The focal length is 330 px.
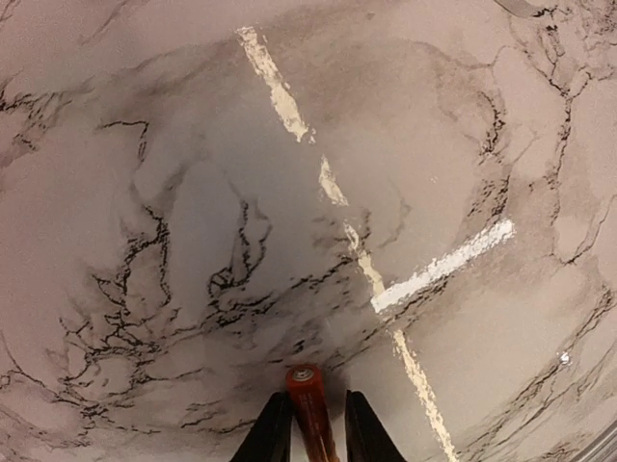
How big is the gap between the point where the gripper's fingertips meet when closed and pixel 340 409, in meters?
0.009

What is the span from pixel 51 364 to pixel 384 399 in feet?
0.395

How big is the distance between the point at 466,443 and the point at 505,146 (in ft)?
0.382

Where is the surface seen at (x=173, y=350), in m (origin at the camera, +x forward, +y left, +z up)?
(0.088, 0.043, -0.034)

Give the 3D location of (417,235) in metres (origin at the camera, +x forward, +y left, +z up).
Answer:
(0.088, -0.029, 0.001)

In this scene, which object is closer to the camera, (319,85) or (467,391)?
(319,85)

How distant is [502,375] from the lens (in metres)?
0.102

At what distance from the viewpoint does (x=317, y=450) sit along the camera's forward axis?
0.094 m

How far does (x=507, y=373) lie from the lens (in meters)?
0.102

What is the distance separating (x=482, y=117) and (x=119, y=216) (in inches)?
4.25

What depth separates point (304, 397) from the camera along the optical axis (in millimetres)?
89

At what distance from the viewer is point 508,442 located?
0.112 meters

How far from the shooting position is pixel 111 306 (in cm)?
8.4

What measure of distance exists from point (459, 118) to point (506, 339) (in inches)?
3.03

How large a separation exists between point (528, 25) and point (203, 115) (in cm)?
10.9

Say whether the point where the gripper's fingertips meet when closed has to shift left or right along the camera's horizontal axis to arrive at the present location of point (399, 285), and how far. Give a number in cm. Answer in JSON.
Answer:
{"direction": "right", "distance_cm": 2.3}

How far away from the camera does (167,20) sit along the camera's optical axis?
0.229ft

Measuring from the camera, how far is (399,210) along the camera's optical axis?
0.086m

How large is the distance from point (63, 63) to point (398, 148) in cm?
10.4

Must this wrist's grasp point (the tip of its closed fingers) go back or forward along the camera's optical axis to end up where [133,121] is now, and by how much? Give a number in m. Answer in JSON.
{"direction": "back", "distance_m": 0.018}

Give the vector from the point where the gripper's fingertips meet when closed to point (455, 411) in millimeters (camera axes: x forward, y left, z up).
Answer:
(10, -52, -12)

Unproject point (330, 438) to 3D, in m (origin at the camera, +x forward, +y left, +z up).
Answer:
(0.095, -0.005, -0.067)

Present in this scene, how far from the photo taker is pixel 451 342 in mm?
96
